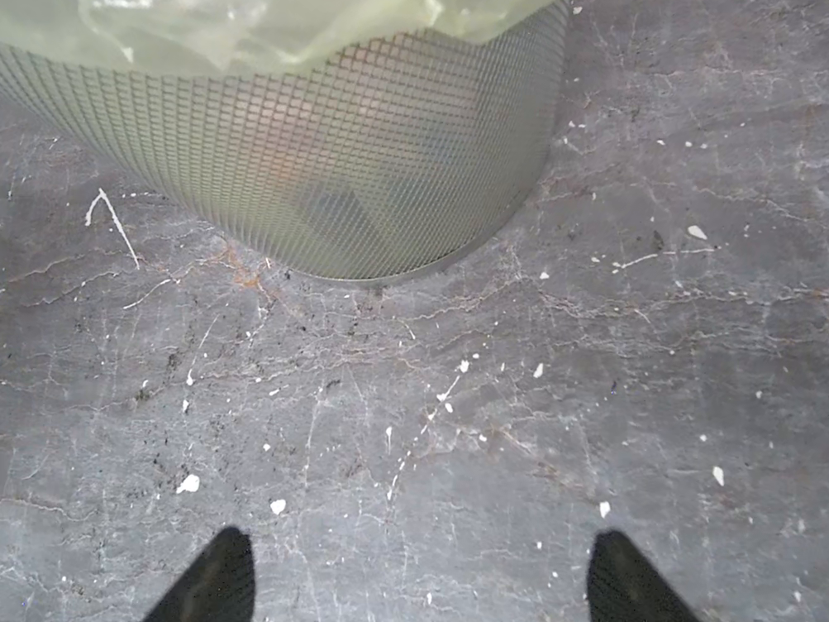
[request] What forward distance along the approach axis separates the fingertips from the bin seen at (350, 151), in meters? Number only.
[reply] 0.110
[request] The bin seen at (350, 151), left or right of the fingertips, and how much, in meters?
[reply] 0.021 to the left
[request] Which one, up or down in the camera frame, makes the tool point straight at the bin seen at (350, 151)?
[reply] up
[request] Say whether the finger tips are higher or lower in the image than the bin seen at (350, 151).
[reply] lower
